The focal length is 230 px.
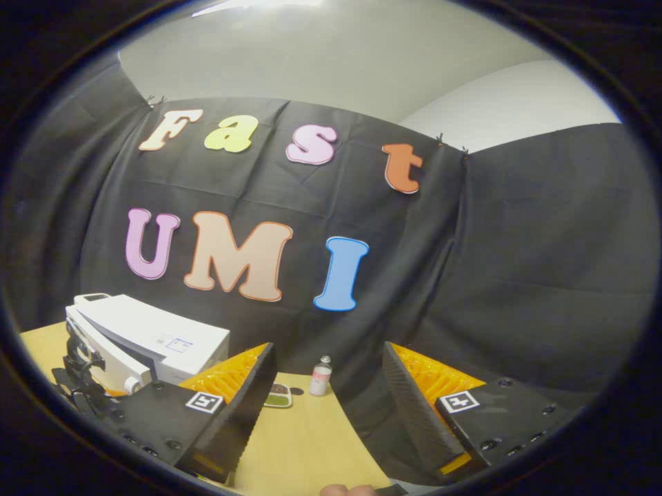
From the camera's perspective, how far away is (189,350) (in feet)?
1.319

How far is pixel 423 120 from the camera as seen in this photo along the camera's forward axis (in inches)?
57.79

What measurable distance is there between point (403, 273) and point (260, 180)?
2.316ft

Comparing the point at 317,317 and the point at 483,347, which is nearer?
the point at 483,347

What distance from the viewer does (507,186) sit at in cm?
63.4

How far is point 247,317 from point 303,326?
222 millimetres

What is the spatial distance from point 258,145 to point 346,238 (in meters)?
0.572

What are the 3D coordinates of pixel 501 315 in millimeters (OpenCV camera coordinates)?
(581, 255, 553)

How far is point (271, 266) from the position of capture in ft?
2.588

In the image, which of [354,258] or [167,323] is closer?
[167,323]

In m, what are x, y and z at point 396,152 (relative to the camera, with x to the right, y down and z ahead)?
(0.288, -0.483, 0.870)

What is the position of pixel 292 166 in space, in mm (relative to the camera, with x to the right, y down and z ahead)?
(-156, -371, 822)

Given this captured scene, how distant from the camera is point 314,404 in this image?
601 mm

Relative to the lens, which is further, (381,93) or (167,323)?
(381,93)

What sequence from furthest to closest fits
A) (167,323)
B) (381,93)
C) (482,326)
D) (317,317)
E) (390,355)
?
(381,93)
(317,317)
(482,326)
(167,323)
(390,355)

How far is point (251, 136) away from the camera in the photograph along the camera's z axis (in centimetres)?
78.8

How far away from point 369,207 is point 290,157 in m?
0.394

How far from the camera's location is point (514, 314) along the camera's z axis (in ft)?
1.653

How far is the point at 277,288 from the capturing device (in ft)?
2.599

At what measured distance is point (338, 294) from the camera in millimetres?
836

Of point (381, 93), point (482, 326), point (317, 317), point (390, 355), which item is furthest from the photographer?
point (381, 93)

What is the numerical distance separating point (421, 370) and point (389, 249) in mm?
805

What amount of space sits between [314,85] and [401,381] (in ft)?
7.213
